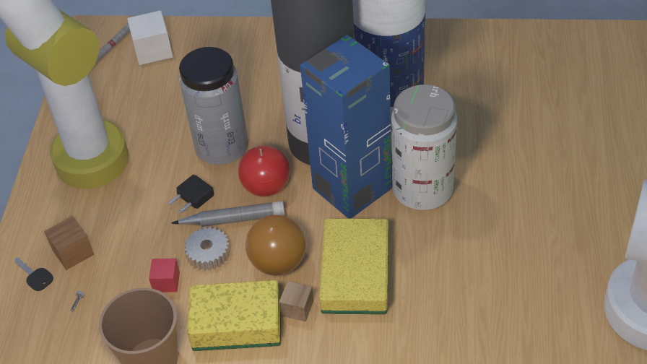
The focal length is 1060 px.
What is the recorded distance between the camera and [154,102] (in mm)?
1374

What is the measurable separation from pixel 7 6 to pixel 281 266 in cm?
38.9

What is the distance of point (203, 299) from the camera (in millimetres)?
1127

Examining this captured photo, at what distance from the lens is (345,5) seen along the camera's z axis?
1.120 m

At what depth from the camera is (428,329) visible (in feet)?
3.705

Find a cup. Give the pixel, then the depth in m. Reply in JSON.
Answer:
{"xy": [141, 327], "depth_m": 1.122}

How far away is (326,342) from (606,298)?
299 mm

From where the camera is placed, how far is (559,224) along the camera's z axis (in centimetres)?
121.0

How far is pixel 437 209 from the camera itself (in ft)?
4.049

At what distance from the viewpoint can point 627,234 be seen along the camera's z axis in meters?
1.195

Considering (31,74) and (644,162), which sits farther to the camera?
(31,74)

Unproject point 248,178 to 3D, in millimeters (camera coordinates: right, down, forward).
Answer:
(-87, -5, 1226)

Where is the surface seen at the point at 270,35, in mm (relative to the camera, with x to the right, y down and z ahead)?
(-72, -199, 1444)

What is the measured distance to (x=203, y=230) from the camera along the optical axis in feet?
3.980

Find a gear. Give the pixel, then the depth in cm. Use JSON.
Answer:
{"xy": [209, 255], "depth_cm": 119.0}

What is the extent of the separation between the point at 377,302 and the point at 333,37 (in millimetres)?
287

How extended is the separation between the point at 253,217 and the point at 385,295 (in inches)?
7.68

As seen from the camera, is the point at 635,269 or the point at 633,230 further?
the point at 635,269

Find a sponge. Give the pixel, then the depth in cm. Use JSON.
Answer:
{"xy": [354, 266], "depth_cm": 115.2}

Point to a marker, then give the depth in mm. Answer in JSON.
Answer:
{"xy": [233, 214], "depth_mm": 1226}

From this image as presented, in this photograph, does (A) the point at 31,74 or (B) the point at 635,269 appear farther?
(A) the point at 31,74
